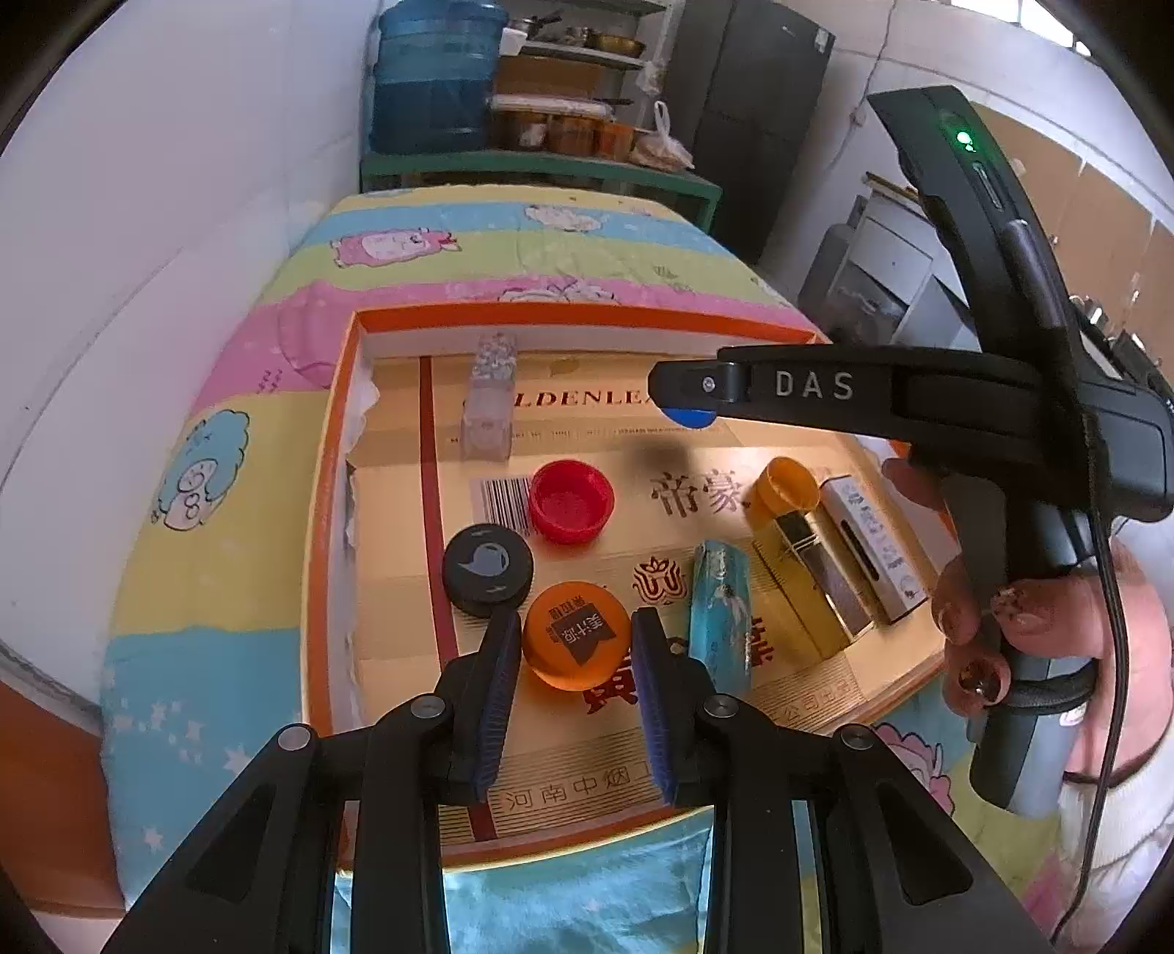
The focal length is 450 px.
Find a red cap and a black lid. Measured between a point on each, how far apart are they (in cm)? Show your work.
Red cap: at (571, 503), depth ≈ 16.9 cm
Black lid: at (487, 570), depth ≈ 13.7 cm
Gap in the image plane ≈ 3.3 cm
Depth gap = 16.9 - 13.7 = 3.2 cm
Distance = √(gap in the image plane² + depth gap²) = √(3.3² + 3.2²) = 4.6 cm
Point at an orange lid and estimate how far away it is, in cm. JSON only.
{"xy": [576, 645], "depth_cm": 11.6}
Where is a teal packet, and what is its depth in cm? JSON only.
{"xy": [722, 613], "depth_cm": 14.3}
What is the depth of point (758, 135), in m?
1.416
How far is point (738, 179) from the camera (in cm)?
159.8
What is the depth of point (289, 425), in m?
0.180
